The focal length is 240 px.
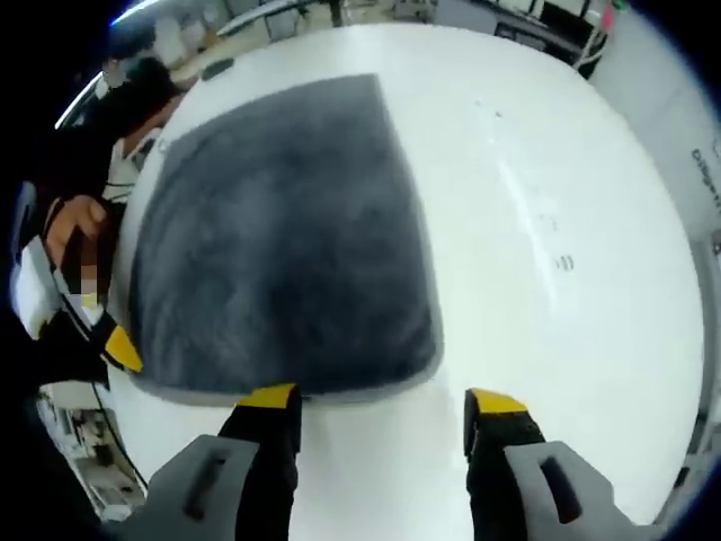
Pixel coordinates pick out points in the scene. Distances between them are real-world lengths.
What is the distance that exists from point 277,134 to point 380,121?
11.2 cm

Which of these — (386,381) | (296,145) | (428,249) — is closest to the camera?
(386,381)

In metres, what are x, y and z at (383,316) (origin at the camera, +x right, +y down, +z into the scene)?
(0.005, 0.023, 0.157)

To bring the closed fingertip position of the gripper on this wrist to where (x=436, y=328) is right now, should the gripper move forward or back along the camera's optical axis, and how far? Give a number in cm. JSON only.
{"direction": "forward", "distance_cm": 2.9}

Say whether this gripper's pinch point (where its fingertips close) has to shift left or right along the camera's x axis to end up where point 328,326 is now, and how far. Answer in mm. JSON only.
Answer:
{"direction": "left", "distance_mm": 43}

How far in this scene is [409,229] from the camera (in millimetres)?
171

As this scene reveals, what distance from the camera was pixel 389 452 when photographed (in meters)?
0.14

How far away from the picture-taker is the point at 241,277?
16.8cm

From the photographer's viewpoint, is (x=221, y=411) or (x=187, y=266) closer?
(x=221, y=411)

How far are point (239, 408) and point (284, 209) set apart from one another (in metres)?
0.15

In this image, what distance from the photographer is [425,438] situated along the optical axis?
141 mm

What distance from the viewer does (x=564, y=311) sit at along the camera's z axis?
0.16 meters

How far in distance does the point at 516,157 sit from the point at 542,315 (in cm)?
16.6

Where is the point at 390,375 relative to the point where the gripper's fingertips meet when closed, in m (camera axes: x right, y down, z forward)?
(-0.002, 0.006, 0.018)

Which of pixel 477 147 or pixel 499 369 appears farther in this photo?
pixel 477 147

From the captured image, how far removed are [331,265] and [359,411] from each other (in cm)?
10.5

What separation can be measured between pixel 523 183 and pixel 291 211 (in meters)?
0.22

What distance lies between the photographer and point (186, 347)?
155 millimetres

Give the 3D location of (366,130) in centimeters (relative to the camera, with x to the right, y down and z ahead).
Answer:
(-0.9, -14.8, 20.2)

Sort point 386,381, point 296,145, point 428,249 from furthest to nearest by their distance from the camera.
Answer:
1. point 296,145
2. point 428,249
3. point 386,381

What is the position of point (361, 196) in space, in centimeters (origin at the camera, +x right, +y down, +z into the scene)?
(-1.1, -6.6, 18.0)

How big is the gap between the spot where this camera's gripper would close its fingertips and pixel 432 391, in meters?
0.04

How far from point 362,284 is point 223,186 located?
18.0 centimetres

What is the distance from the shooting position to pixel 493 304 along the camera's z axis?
0.16m

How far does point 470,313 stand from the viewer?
0.16 meters

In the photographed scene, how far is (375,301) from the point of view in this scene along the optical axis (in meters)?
0.16

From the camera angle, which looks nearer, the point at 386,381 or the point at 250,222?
the point at 386,381
